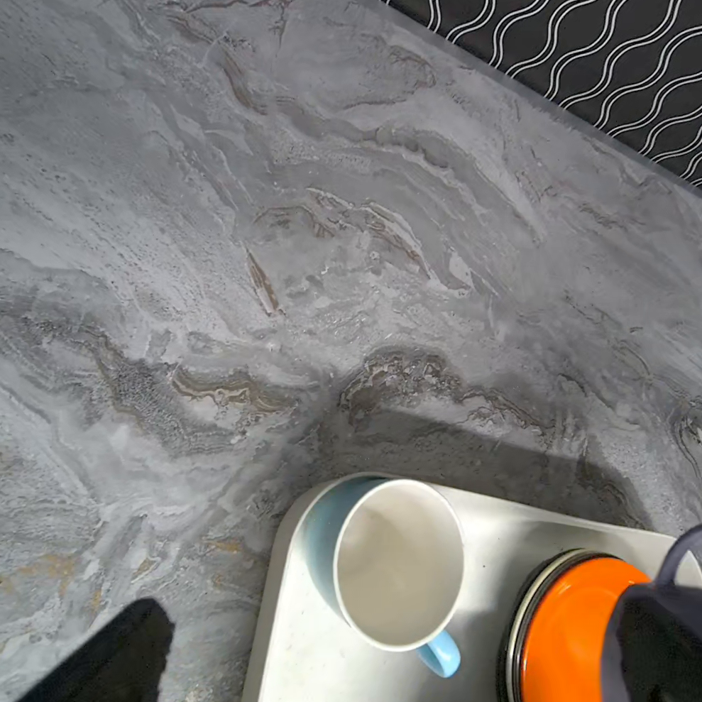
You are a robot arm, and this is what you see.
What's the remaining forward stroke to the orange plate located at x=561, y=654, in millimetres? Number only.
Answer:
175
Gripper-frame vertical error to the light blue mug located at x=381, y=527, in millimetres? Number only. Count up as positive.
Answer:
-180
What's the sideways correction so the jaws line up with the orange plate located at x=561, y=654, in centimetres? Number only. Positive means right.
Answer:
13.4
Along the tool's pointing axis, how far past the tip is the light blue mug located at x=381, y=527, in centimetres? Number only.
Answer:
20.2
